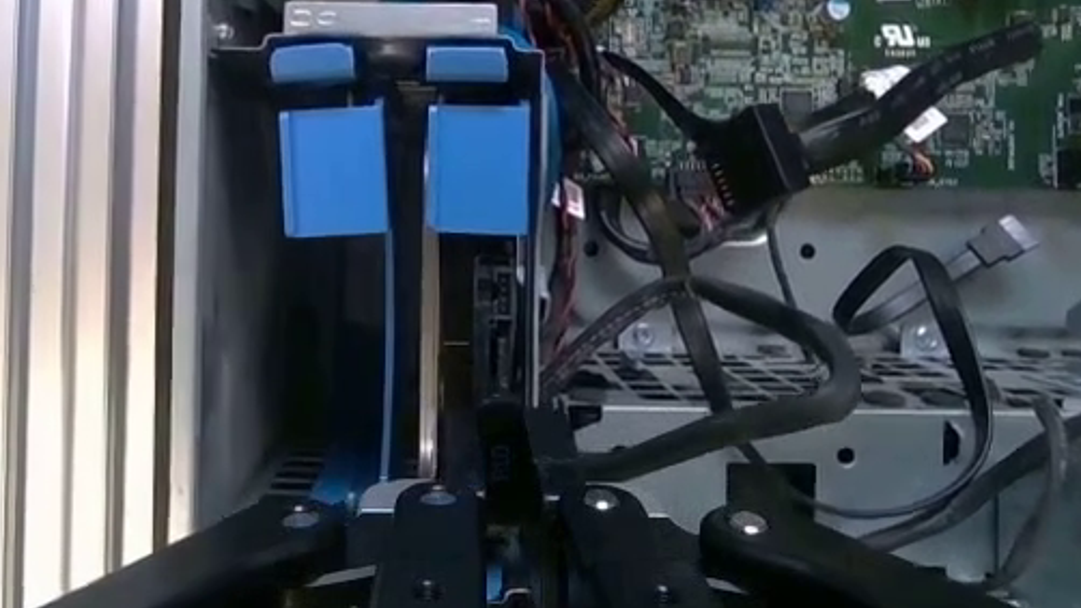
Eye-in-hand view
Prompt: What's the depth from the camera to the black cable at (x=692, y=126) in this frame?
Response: ~30.3 centimeters

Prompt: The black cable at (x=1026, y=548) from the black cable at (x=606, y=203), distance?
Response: ~15.7 centimeters

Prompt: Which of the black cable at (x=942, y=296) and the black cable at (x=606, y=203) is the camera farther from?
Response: the black cable at (x=606, y=203)

